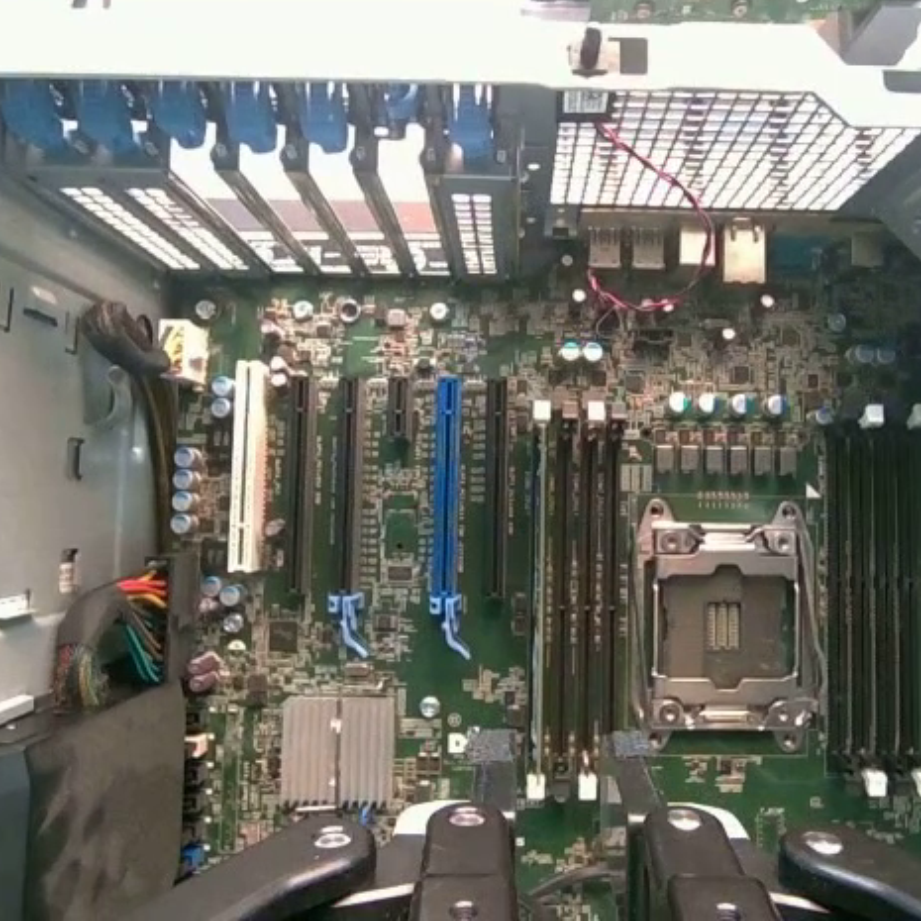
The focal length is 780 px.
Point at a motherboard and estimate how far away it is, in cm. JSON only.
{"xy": [531, 510], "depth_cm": 33.0}
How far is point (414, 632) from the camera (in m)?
0.327
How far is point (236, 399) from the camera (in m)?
0.318
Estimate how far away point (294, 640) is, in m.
0.326
